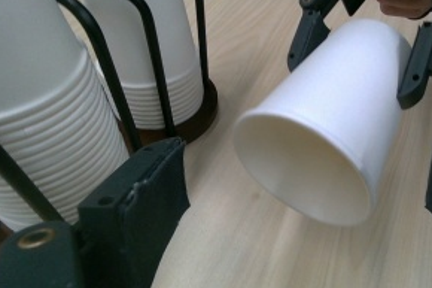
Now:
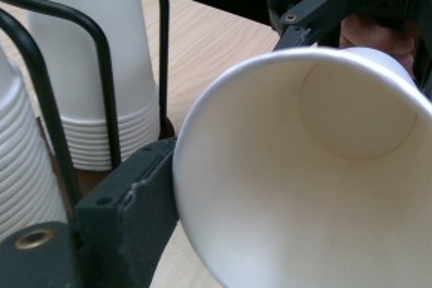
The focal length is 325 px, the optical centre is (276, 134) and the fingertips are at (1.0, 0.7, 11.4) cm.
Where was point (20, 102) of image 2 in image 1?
[88, 70]
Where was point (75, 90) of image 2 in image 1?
[129, 58]
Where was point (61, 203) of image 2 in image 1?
[128, 157]
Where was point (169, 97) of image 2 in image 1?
[209, 60]
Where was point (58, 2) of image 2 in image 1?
out of view
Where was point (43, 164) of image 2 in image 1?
[111, 123]
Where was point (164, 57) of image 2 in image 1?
[201, 23]
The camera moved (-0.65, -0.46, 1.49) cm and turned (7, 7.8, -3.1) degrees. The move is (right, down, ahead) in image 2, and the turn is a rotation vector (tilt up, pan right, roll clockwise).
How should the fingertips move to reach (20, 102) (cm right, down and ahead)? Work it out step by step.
Match in image 1: (88, 70)
Lens distortion: small, but the shift is too small to rely on once the turn is undone
Depth by eye ≈ 12.6 cm
Right of the camera ≈ -10.1 cm
Down from the camera ≈ -1.3 cm
From the fingertips = (right, down, depth) − fingertips = (-10.1, -1.3, 12.6) − (1.0, 0.7, 11.4) = (-11.1, -2.0, 1.2) cm
Would the fingertips close on that exact spot? no
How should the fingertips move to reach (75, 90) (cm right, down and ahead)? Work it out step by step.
Match in image 1: (129, 58)
Lens distortion: small
Corrected for the turn = (129, 58) rotated by (-7, -7.8, 3.1) degrees = (80, 86)
Shift in x = 80 − 75 = 5 px, too small to triangulate
Depth by eye ≈ 18.3 cm
Right of the camera = (x − centre x) × depth ÷ focal length = (75 − 276) × 18.3 ÷ 325 = -11.3 cm
Down from the camera = (y − centre y) × depth ÷ focal length = (90 − 134) × 18.3 ÷ 325 = -2.5 cm
From the fingertips = (right, down, depth) − fingertips = (-11.3, -2.5, 18.3) − (1.0, 0.7, 11.4) = (-12.3, -3.2, 6.9) cm
Would the fingertips close on that exact spot? no
